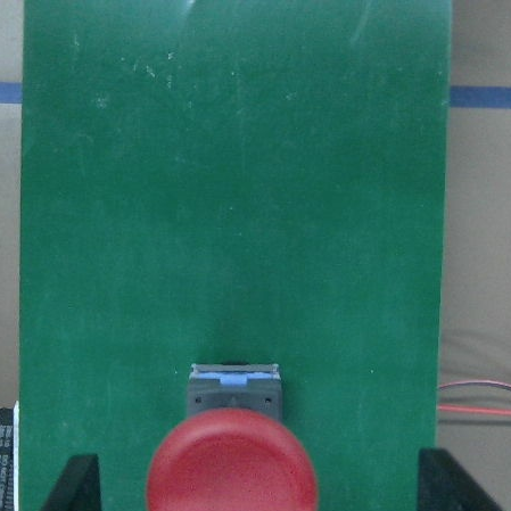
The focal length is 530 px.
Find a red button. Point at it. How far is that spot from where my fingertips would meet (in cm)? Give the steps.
Where the fingertips would meet: pixel (255, 463), depth ≈ 16.0 cm
Red button: pixel (232, 483), depth ≈ 15.2 cm
Ahead = object depth − fingertip depth = 15.2 − 16.0 = -0.8 cm
Right of the fingertips ≈ -0.7 cm
Down from the fingertips ≈ 0.3 cm
Straight-line distance = √(ahead² + right² + down²) = √((-0.8)² + (-0.7)² + 0.3²) = 1.1 cm
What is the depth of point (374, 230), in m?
0.180
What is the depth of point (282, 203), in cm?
18.3
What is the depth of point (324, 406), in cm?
18.4
